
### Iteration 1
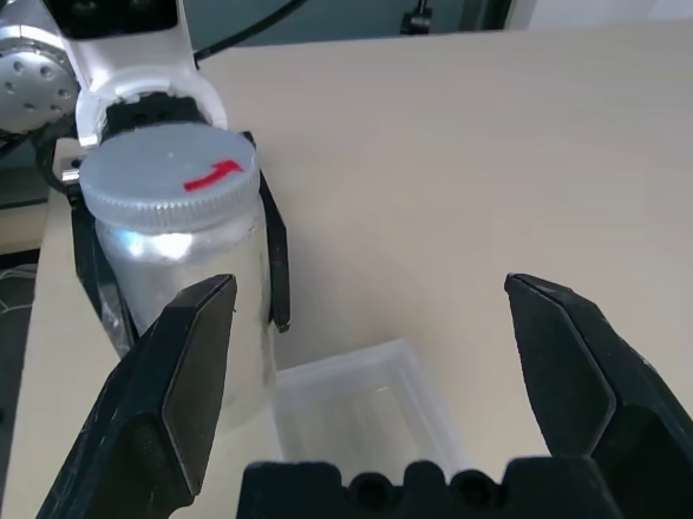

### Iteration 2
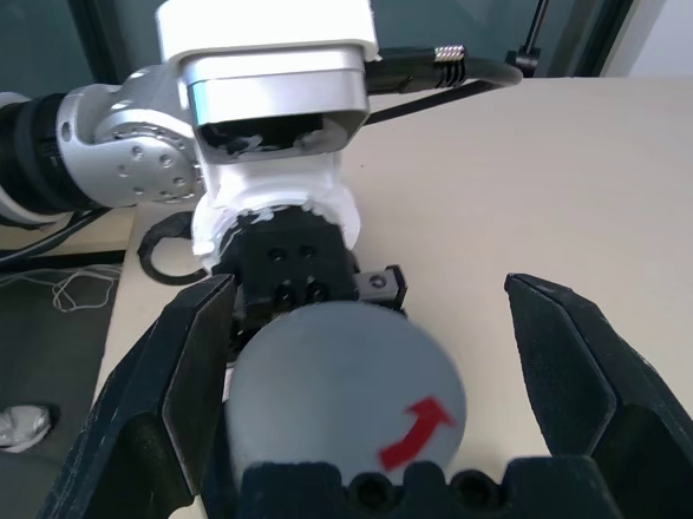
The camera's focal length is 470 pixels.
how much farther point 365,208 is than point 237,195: 31.9 centimeters.
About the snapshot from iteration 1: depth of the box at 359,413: 30.5 centimeters.
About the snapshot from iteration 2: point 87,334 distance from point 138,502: 102.6 centimeters.
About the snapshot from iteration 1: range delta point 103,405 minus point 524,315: -3.8 centimeters.
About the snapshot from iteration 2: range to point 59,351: 92.1 centimeters.
